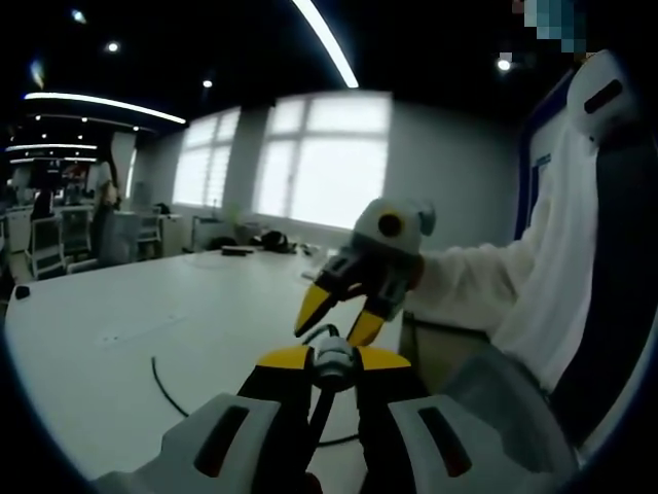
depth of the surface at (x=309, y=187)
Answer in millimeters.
Approximately 2559mm.
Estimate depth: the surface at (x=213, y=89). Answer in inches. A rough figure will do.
Around 98in.
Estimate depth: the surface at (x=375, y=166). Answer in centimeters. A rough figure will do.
Close to 228cm.
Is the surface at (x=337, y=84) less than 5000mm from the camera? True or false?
True.
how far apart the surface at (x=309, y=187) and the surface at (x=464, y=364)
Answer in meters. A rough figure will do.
About 2.54m apart.
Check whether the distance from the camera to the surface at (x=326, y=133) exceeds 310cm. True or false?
False.
